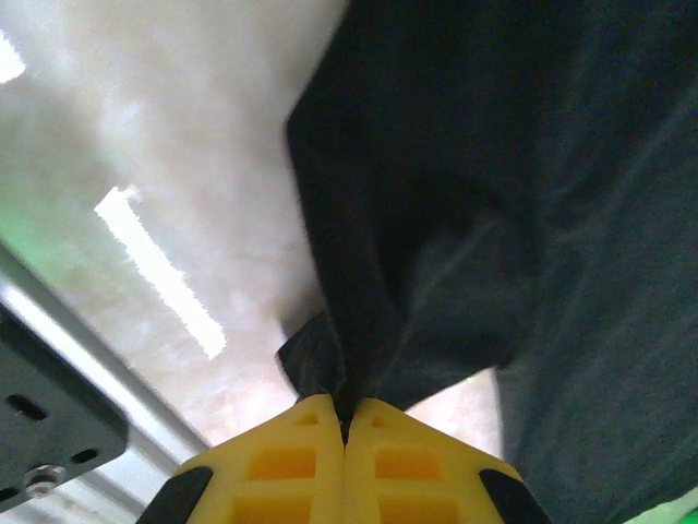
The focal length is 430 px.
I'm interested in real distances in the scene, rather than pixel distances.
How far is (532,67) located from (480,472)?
0.454 ft

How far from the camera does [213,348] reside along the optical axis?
17.5 cm

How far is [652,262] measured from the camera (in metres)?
0.226

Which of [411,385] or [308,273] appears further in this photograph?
[411,385]

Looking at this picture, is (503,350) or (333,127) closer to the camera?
(333,127)

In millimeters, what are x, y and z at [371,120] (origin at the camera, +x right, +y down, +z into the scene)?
(10, -48, 143)

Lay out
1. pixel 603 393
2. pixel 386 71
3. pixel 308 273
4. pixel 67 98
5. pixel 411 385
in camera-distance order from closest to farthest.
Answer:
pixel 67 98 → pixel 386 71 → pixel 308 273 → pixel 411 385 → pixel 603 393

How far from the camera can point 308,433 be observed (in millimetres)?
74

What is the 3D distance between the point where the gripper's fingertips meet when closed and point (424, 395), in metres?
0.140

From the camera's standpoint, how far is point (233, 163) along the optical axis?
13.8 cm

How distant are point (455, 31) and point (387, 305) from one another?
0.314 ft

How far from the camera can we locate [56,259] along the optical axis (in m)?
0.137

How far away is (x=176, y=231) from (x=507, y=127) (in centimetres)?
12.5

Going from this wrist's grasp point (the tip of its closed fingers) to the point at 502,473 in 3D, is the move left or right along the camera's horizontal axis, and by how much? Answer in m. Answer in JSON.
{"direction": "right", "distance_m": 0.023}

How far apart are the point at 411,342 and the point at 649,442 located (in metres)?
0.294

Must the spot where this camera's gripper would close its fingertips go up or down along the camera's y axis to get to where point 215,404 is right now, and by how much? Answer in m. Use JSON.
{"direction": "down", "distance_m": 0.028}

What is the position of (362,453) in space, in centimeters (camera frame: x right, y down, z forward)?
(0.3, 3.0, 6.8)

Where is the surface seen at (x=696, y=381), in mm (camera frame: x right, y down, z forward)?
(262, 85, 313)

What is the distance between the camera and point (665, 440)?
0.357 meters

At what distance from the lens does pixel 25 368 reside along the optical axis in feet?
0.492

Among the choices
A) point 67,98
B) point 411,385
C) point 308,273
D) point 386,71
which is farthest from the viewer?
point 411,385

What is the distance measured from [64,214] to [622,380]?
1.068 ft

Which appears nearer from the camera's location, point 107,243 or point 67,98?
point 67,98

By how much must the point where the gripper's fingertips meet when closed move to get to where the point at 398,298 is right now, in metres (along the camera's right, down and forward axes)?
(0.022, -0.021, 0.078)

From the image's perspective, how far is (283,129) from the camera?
13.6 cm

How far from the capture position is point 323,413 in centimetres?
8.3

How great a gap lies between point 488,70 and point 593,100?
0.051 metres
